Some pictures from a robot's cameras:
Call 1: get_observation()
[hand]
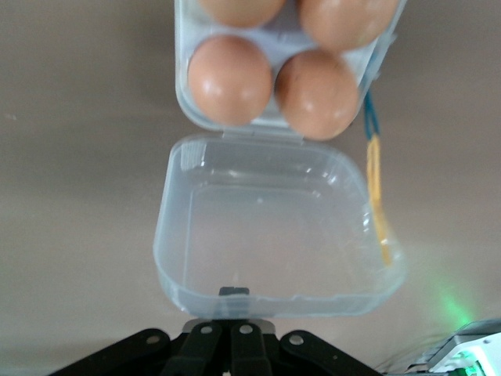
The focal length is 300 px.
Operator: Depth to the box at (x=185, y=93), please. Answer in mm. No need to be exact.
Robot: 155mm
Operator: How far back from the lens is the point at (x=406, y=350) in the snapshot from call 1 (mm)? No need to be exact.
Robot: 607mm
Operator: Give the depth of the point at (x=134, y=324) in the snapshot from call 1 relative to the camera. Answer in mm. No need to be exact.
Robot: 406mm
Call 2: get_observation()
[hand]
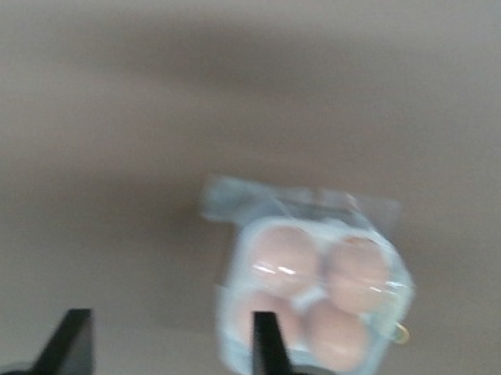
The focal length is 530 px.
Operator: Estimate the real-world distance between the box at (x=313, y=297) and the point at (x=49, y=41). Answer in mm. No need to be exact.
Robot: 225mm
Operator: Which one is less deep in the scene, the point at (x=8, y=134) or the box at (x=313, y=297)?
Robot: the point at (x=8, y=134)
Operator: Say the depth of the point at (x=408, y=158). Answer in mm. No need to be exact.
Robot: 346mm
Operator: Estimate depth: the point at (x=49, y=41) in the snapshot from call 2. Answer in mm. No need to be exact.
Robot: 279mm
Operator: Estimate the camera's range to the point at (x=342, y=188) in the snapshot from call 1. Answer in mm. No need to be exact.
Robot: 215mm
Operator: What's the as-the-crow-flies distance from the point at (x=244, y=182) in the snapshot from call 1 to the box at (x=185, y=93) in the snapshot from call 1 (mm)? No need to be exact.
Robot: 88mm
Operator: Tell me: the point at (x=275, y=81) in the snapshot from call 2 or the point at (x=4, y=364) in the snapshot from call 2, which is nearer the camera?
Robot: the point at (x=275, y=81) in the snapshot from call 2
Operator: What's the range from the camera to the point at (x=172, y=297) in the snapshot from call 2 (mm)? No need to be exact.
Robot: 370mm
